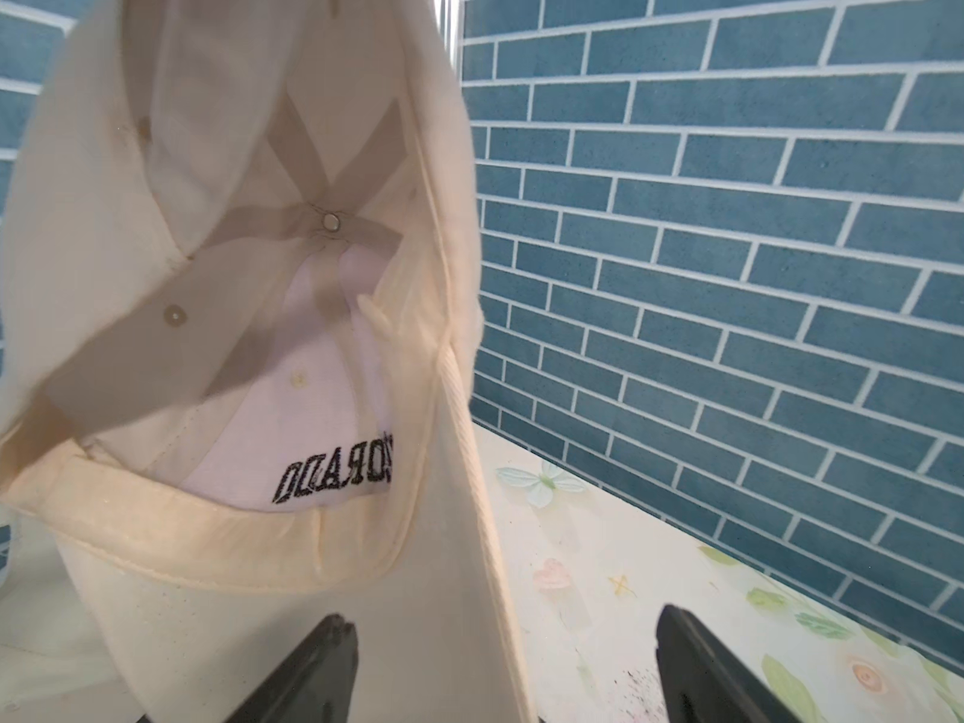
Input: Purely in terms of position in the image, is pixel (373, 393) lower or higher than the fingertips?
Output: higher
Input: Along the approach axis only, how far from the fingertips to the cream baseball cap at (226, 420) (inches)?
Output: 3.4 inches
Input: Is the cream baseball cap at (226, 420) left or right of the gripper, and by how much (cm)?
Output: 11.9 centimetres left
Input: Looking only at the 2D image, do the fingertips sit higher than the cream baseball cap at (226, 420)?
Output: no
